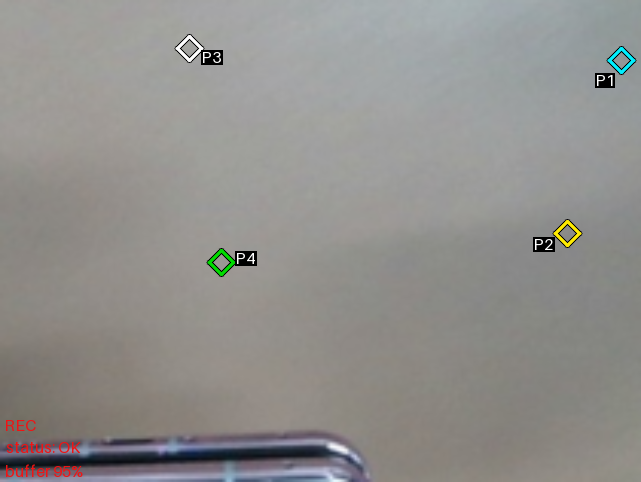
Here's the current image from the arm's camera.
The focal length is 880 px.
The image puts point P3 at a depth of 29.4 centimetres.
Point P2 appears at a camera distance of 33.5 centimetres.
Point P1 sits 32.8 centimetres from the camera.
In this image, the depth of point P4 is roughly 30.8 centimetres.
